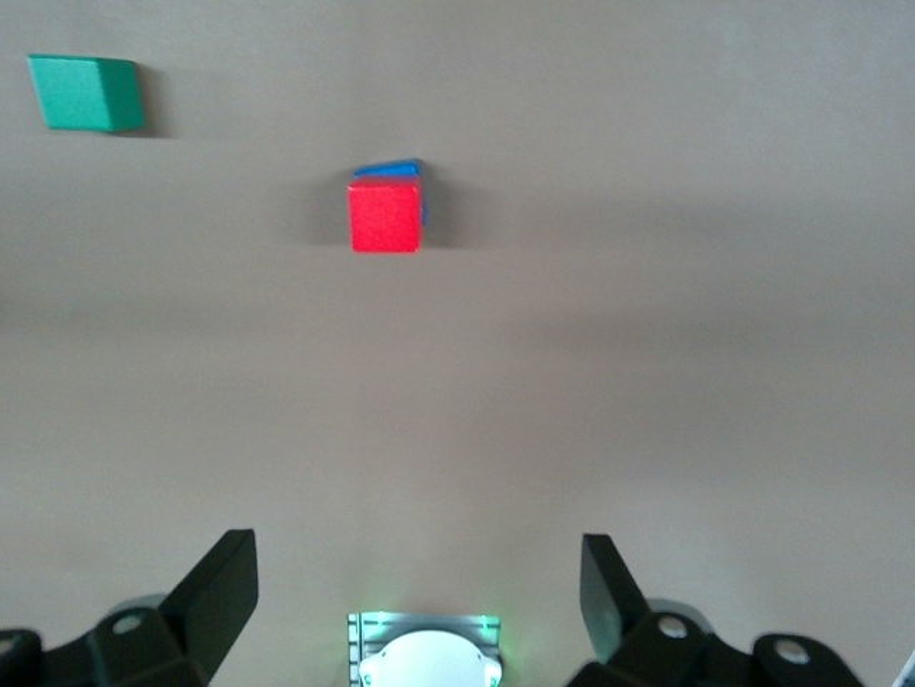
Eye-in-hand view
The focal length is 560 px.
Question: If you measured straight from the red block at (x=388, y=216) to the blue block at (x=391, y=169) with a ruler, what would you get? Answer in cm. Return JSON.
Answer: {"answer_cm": 6.2}

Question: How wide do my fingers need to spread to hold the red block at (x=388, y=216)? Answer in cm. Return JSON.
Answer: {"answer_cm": 5.0}

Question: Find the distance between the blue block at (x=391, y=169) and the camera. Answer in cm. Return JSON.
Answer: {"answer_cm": 44.0}

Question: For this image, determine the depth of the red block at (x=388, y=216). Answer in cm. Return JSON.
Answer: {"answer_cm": 40.0}

